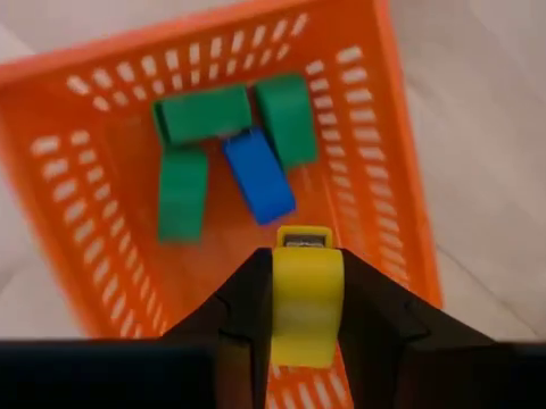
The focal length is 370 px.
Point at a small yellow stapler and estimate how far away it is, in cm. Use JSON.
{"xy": [305, 289], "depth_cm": 8.6}
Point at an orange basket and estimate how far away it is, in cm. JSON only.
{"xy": [67, 245], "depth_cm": 10.6}
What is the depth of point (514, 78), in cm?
18.7
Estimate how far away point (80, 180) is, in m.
0.122
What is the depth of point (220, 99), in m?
0.130
